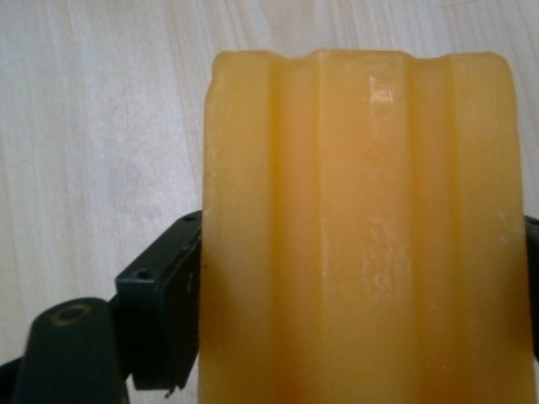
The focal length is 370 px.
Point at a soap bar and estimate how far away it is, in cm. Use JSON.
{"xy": [366, 275], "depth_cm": 6.9}
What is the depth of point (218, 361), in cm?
7.1
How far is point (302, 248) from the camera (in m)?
0.086
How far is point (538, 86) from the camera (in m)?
0.175
